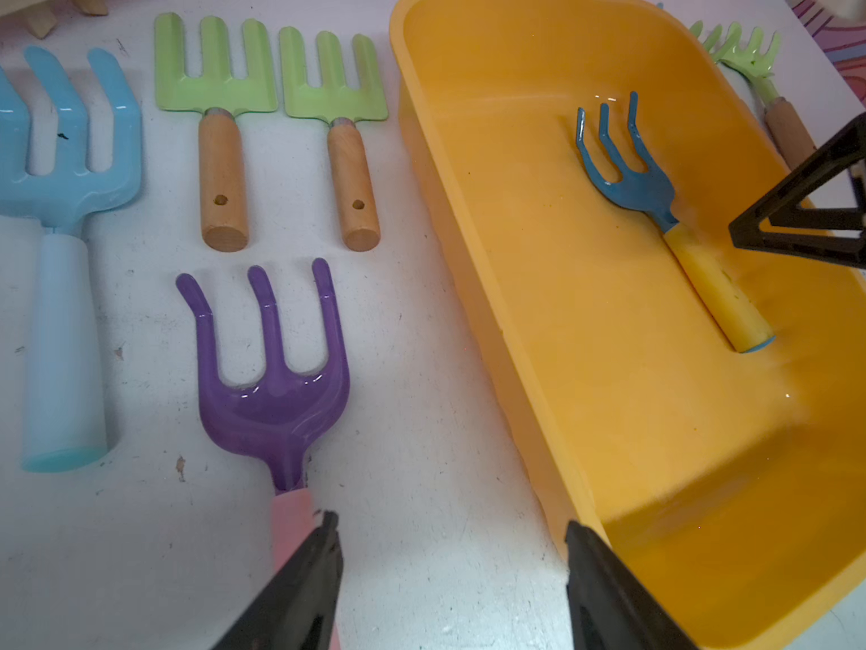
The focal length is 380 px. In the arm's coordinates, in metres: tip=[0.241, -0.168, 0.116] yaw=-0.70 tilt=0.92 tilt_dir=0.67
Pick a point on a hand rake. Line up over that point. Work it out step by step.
Hand rake: at (73, 192)
Where the gripper would land: (395, 534)
Gap right in the image ≈ -0.179 m
Gap up in the image ≈ 0.153 m
Image right, in the arm's axes = (cos(yaw), sin(yaw)) = (cos(-0.70), sin(-0.70)) = (0.765, -0.644)
Image up, in the arm's axes = (-sin(yaw), cos(yaw)) = (0.644, 0.765)
Move = gap right * image right + gap up * image up = -0.179 * (0.765, -0.644) + 0.153 * (0.644, 0.765) = (-0.038, 0.232) m
Goal = tip + move = (0.241, -0.168) + (-0.038, 0.232) = (0.203, 0.064) m
Length of the move = sqrt((-0.038)^2 + 0.232^2) = 0.235 m
Already lined up (within 0.02 m)? 0.235 >= 0.02, so no
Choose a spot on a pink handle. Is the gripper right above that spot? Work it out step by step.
Pink handle: at (291, 505)
Where the gripper would land: (395, 534)
Gap right in the image ≈ -0.048 m
Gap up in the image ≈ 0.012 m
Image right, in the arm's axes = (cos(yaw), sin(yaw)) = (cos(-0.70), sin(-0.70)) = (0.765, -0.644)
Image up, in the arm's axes = (-sin(yaw), cos(yaw)) = (0.644, 0.765)
Move = gap right * image right + gap up * image up = -0.048 * (0.765, -0.644) + 0.012 * (0.644, 0.765) = (-0.029, 0.040) m
Goal = tip + move = (0.241, -0.168) + (-0.029, 0.040) = (0.212, -0.128) m
Length of the move = sqrt((-0.029)^2 + 0.040^2) = 0.049 m
Lined up (within 0.02 m)? 0.049 >= 0.02, so no
